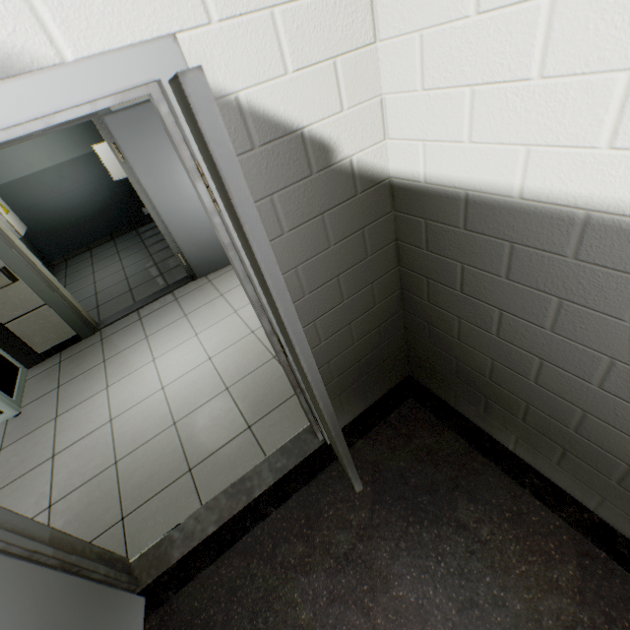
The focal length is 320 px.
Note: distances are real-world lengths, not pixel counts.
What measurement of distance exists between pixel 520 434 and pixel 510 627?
0.83 meters

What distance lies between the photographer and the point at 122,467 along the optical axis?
246 centimetres

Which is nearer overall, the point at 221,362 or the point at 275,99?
the point at 275,99

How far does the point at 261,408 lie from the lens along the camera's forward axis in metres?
2.55

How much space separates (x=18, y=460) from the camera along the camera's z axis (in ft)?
9.16

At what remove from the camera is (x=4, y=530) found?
1290 millimetres

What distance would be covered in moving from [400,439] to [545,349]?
43.7 inches

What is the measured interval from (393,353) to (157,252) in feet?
16.7

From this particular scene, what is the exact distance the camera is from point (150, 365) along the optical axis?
10.9 feet

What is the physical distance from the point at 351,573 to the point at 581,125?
2.07 meters

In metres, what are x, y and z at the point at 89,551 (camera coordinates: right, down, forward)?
(-1.21, 1.27, 1.68)

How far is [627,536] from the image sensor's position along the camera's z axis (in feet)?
4.83

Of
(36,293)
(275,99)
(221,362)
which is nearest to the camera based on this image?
(275,99)

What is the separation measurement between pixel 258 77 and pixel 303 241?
59 cm

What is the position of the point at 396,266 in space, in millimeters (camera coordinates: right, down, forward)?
(465, -279, 1803)

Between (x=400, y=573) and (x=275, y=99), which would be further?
(x=400, y=573)

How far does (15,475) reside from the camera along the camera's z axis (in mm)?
2666

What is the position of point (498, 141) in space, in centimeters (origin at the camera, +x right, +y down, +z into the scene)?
(59, -56, 102)

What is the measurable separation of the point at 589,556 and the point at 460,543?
55 centimetres

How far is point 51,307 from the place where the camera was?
371 cm

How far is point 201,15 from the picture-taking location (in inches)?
34.6

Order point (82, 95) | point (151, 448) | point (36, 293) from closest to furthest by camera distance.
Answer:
point (82, 95) < point (151, 448) < point (36, 293)

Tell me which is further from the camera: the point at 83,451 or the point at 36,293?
the point at 36,293
